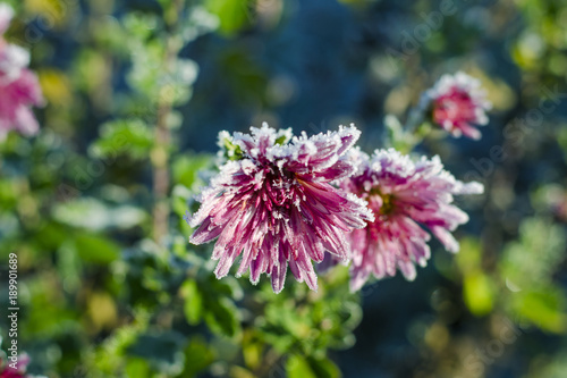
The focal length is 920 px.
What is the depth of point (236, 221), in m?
0.257
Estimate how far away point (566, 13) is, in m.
0.432
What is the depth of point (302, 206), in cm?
25.9
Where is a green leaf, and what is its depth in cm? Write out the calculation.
Location: (96, 215)
Endpoints: (52, 211), (144, 218)
Size in the image = sqrt((144 - 52)**2 + (218 - 211)**2) = 92 px
Physical size ~ 3.8 cm
Distance = focal length * physical size / size in the image = 920 * 3.8 / 92 = 38.0 cm
